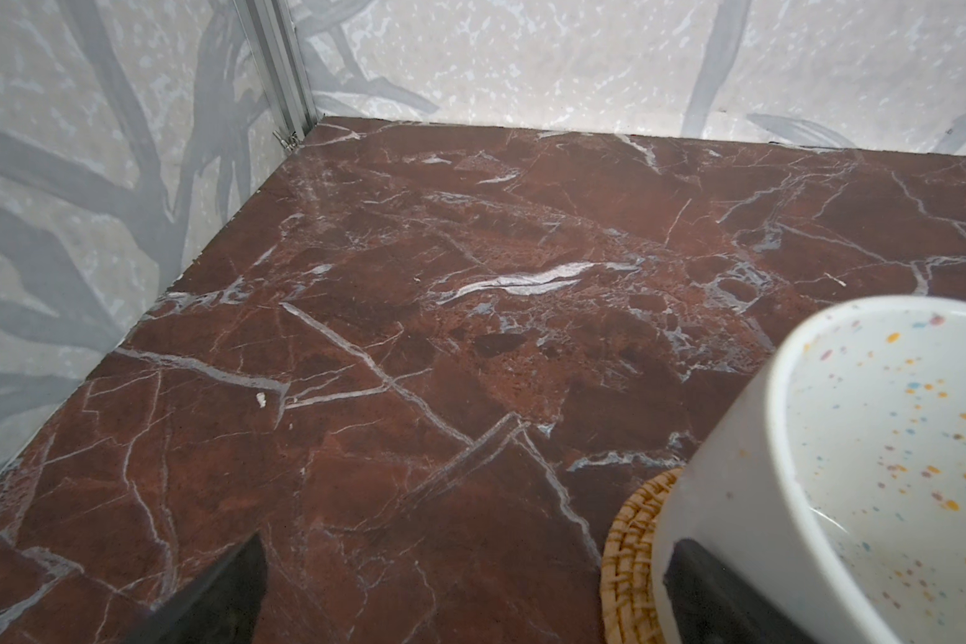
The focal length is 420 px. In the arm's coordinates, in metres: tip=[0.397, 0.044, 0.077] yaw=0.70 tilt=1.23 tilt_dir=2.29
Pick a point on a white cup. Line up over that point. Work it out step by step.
White cup: pixel (904, 471)
Going straight down, the gripper lands at: (471, 633)
Offset right in the picture ≈ 0.128 m
Offset up in the picture ≈ 0.026 m
Picture right, in the arm's axes = (cos(yaw), sin(yaw)) = (cos(0.70), sin(0.70)) = (0.765, 0.644)
Picture up, in the arm's axes = (-sin(yaw), cos(yaw)) = (-0.644, 0.765)
Move = offset right * picture right + offset up * picture up = 0.128 * (0.765, 0.644) + 0.026 * (-0.644, 0.765) = (0.081, 0.102) m
Target = tip + move = (0.397, 0.044) + (0.081, 0.102) = (0.478, 0.146) m
Length of the move = sqrt(0.081^2 + 0.102^2) = 0.130 m
Lined up to begin with (within 0.02 m)? 0.130 >= 0.02, so no
